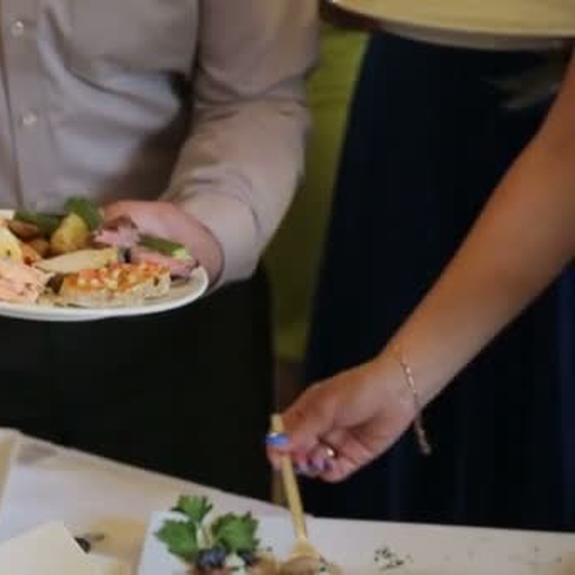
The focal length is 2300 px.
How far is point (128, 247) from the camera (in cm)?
171.6
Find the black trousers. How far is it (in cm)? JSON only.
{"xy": [86, 375], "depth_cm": 218.9}
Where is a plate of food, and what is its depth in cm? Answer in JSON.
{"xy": [36, 263], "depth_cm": 168.8}
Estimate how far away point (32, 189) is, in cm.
210.3
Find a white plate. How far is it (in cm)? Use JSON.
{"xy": [17, 310], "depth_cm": 159.0}
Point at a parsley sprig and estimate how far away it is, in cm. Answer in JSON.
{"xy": [207, 532], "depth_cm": 169.0}
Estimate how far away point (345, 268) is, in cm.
238.3
